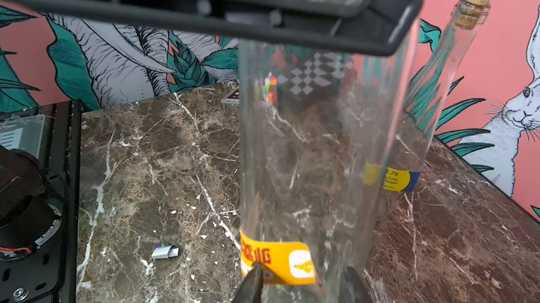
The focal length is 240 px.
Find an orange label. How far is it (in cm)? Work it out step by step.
Position in the image: (284, 258)
Endpoints: (241, 255), (314, 268)
Apparent size = √((314 − 241)² + (268 − 255)²) = 74 px
Physical size ≈ 2.9 cm
Distance = focal length × physical size / apparent size = 240 × 2.9 / 74 = 9.4 cm
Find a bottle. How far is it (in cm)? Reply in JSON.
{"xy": [428, 85], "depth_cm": 27.2}
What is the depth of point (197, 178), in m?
0.449
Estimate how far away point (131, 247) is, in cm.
36.0
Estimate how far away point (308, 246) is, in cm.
8.8
